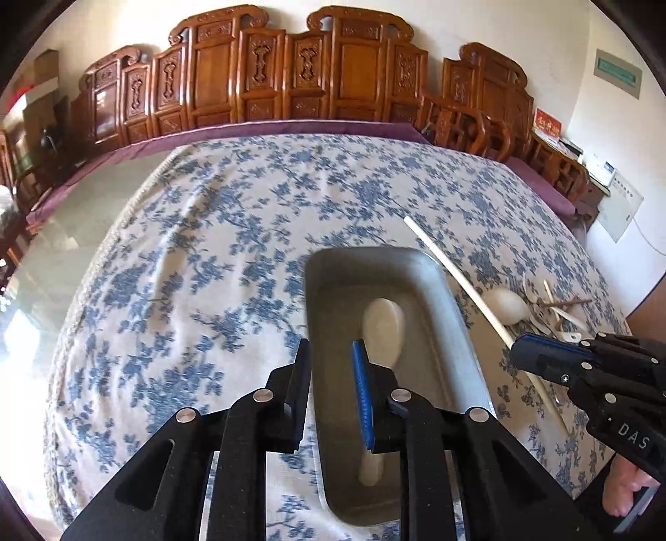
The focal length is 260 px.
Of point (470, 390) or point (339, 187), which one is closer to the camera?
point (470, 390)

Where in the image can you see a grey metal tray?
(454, 308)

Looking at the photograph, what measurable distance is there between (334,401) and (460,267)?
0.758 feet

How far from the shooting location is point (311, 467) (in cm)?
15.4

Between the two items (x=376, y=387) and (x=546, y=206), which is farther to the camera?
(x=546, y=206)

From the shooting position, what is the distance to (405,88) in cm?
97.7

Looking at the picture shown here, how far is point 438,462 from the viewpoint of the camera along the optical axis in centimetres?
4.8

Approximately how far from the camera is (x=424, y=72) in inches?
36.07

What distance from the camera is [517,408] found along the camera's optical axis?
185mm

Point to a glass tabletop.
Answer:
(63, 258)

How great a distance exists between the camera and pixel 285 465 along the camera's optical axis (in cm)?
15.3

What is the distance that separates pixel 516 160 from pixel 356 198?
4.553 feet

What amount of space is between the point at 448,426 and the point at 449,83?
154.5 cm

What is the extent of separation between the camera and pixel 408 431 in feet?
0.201

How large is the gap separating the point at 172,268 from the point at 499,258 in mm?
445

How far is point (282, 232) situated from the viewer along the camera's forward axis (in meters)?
0.313

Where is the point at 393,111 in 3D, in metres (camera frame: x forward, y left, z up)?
(1.054, -0.309, 0.867)

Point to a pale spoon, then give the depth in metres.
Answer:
[381, 329], 0.228 metres

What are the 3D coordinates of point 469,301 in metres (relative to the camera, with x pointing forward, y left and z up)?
(0.268, -0.160, -0.021)

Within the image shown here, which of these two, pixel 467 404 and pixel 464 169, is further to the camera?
pixel 464 169
